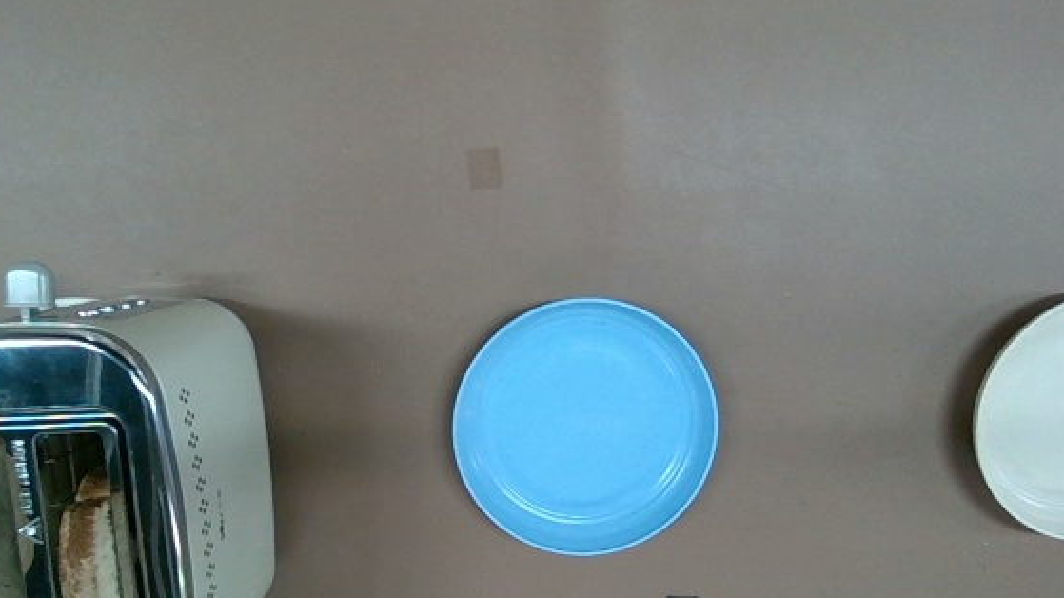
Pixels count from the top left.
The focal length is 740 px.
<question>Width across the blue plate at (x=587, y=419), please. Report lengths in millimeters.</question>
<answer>around 199 mm</answer>
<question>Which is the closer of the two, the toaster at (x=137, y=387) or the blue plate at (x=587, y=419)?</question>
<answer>the toaster</answer>
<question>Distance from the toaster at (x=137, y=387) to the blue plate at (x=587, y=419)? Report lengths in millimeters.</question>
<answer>around 318 mm</answer>
